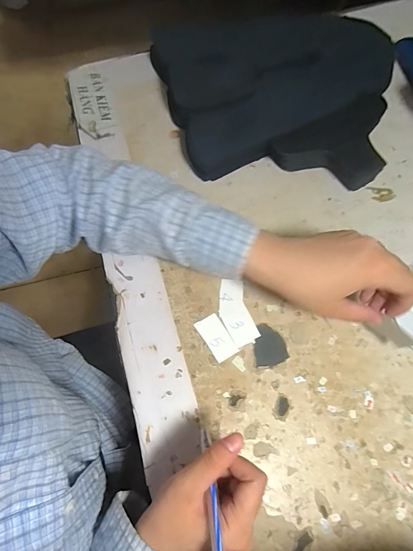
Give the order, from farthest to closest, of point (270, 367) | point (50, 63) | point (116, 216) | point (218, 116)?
point (50, 63), point (218, 116), point (270, 367), point (116, 216)

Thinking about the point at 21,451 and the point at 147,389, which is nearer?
the point at 21,451

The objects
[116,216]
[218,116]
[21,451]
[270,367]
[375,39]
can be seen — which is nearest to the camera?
[21,451]

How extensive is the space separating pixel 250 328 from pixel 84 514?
0.217m

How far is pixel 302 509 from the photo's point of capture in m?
0.291

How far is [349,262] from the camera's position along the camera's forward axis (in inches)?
10.68

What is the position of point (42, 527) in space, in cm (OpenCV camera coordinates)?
(-10.4, 16.0, 19.4)

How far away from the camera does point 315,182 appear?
1.380 ft

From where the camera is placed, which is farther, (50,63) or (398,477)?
(50,63)

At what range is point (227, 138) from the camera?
15.15 inches

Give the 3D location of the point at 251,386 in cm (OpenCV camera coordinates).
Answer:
(4.3, 10.9, 32.6)

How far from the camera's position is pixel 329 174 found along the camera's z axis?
424mm

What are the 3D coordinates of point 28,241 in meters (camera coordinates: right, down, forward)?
(-0.138, -0.026, 0.250)

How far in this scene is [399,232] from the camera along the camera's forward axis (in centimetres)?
40.1

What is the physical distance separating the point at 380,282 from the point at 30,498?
28.8cm

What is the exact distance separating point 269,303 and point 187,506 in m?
0.201

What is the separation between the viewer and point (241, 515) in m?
0.223

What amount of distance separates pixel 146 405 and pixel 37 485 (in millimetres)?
122

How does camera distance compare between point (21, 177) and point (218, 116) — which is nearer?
point (21, 177)

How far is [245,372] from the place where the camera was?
1.082ft

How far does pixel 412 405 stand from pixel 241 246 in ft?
0.759

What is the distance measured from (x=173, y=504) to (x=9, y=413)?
5.30 inches

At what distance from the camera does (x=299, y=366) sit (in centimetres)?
33.7
